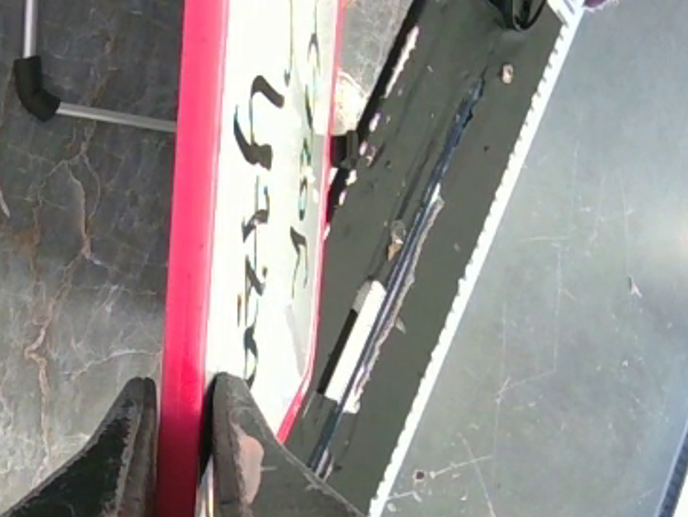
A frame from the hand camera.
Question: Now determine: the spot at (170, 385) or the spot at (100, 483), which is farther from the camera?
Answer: spot at (170, 385)

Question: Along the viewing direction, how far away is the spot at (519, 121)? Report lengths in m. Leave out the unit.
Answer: 0.538

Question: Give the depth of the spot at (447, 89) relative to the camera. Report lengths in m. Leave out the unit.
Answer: 0.491

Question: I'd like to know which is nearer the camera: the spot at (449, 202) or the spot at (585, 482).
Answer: spot at (449, 202)

